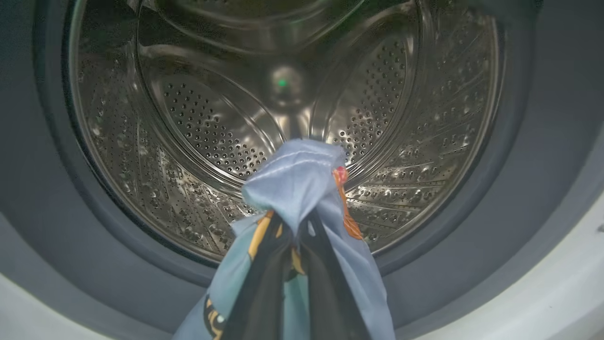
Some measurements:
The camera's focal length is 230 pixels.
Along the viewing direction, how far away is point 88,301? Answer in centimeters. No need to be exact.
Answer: approx. 13 cm
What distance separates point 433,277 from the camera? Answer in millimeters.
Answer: approx. 176 mm
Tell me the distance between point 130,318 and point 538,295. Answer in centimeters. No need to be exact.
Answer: approx. 27 cm
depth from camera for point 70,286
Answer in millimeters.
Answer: approx. 119 mm
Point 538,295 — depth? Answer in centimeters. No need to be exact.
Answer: approx. 15 cm
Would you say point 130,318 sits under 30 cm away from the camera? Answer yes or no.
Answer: yes
